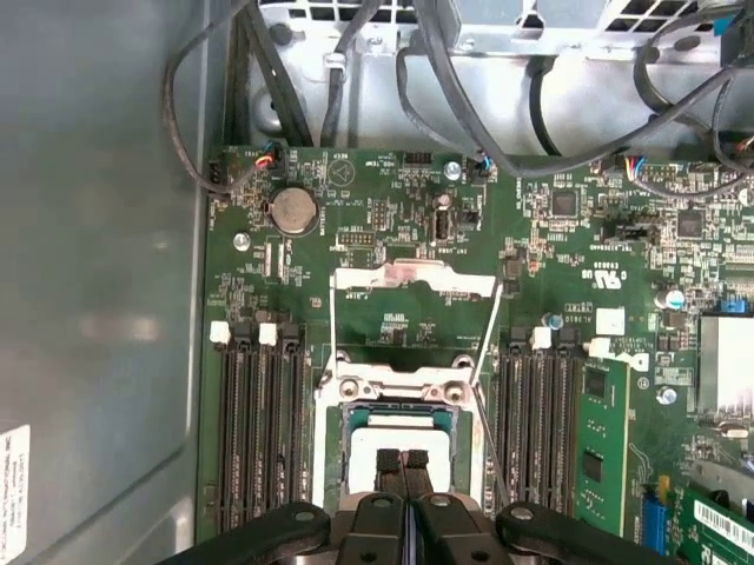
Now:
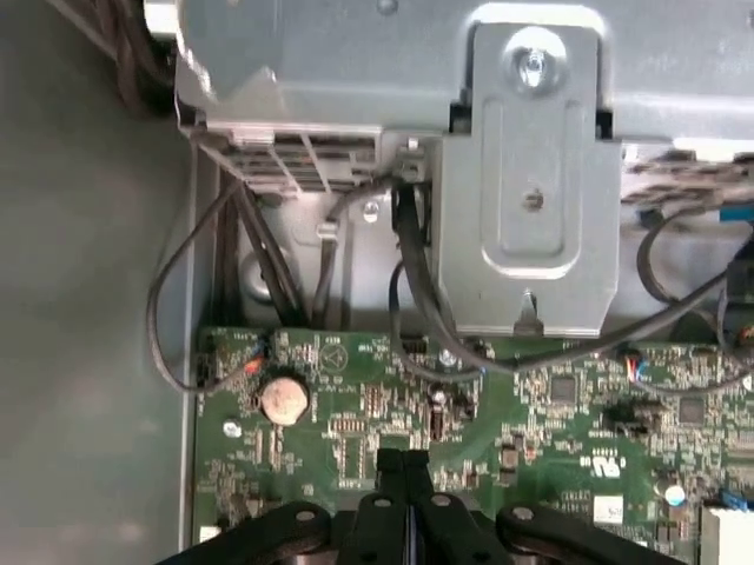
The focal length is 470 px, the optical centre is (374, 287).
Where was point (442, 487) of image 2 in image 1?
[448, 301]
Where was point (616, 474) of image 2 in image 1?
[618, 287]
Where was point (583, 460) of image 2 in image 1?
[585, 273]
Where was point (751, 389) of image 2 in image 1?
[747, 204]
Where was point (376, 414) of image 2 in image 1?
[382, 228]
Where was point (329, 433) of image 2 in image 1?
[336, 246]
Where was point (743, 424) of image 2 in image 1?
[740, 238]
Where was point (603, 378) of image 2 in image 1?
[603, 193]
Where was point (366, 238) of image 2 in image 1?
[373, 72]
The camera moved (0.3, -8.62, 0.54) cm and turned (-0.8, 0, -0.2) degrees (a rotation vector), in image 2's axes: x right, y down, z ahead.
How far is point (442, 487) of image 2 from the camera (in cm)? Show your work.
In image 1: (448, 301)
Lens distortion: small
Without the rotation = (448, 301) rotated by (0.8, 0, 0.2) degrees = (448, 295)
Shift in y = 295 − 487 = -192 px
Pixels from centre = 295 − 287 = 8 px
Depth = (focal length × move down − pixels from centre × move ahead) ÷ shift = (470 × (-8.62) − 8 × 0.54) ÷ (-192) = (-4051.4 − 4.32) ÷ (-192) = -4055.72 ÷ (-192) = 21.1 cm
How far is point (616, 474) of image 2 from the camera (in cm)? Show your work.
In image 1: (618, 287)
Lens distortion: small
Without the rotation = (618, 287) rotated by (0.8, 0, 0.2) degrees = (618, 281)
Shift in y = 281 − 474 = -193 px
Pixels from centre = 281 − 287 = -6 px
Depth = (focal length × move down − pixels from centre × move ahead) ÷ shift = (470 × (-8.62) − (-6) × 0.54) ÷ (-193) = (-4051.4 − (-3.24)) ÷ (-193) = -4048.16 ÷ (-193) = 21.0 cm
